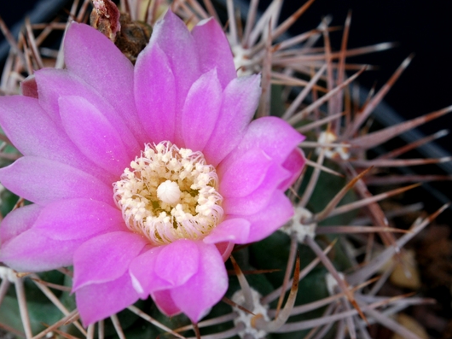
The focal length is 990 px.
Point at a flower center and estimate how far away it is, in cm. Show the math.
Location: (169, 194)
Edges: (113, 183), (223, 208)
Span in the image = sqrt((223 - 113)**2 + (208 - 183)**2) = 113 px
True span ~ 1.7 cm
Distance = focal length * true span / span in the image = 990 * 1.7 / 113 = 14.9 cm
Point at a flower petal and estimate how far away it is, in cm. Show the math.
Location: (165, 76)
Edges: (156, 141), (173, 13)
Span in the image = sqrt((173 - 156)**2 + (141 - 13)**2) = 129 px
True span ~ 1.8 cm
Distance = focal length * true span / span in the image = 990 * 1.8 / 129 = 13.8 cm
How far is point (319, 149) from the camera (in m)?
0.173
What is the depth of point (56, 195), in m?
0.138
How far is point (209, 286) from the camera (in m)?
0.127
